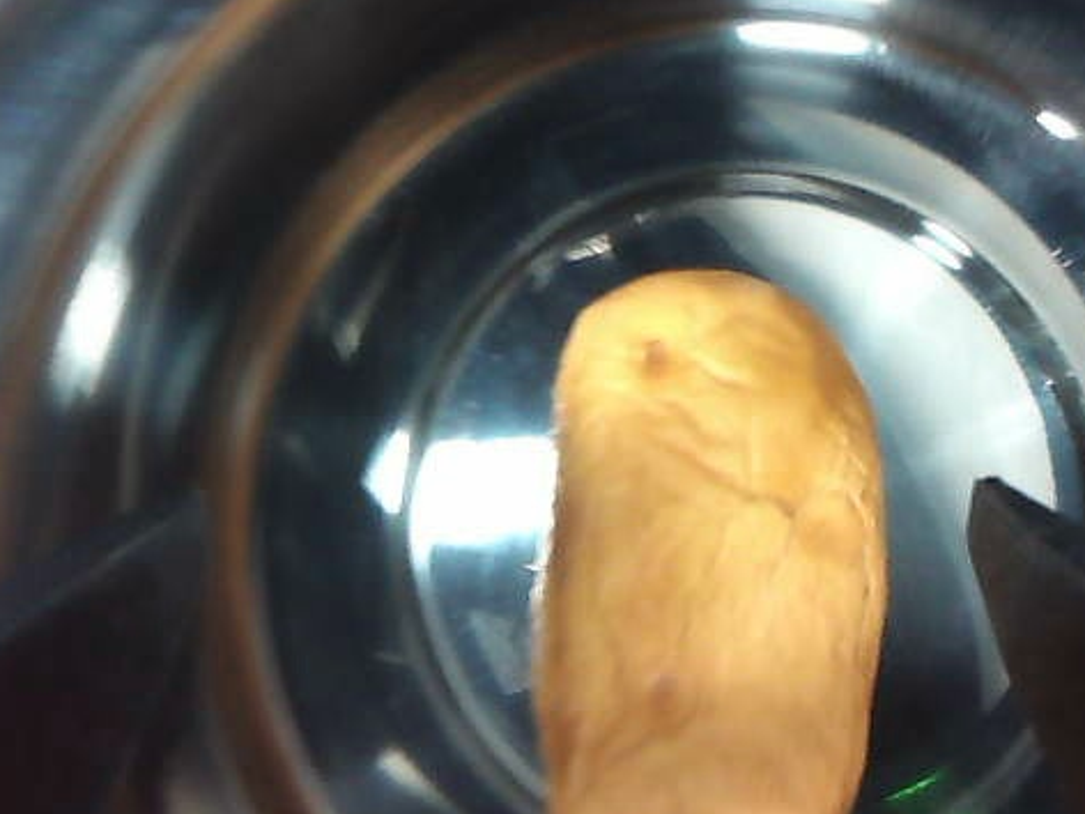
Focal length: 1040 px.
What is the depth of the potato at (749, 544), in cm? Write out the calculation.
True span ~ 4.7 cm
Edge pixels: (545, 544), (886, 544)
Span in pixels = 886 - 545 = 341 px
Depth = focal length * true span / span in pixels = 1040 * 4.7 / 341 = 14.3 cm
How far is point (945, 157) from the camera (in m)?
0.190
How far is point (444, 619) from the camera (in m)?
0.200
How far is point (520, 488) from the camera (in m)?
0.204
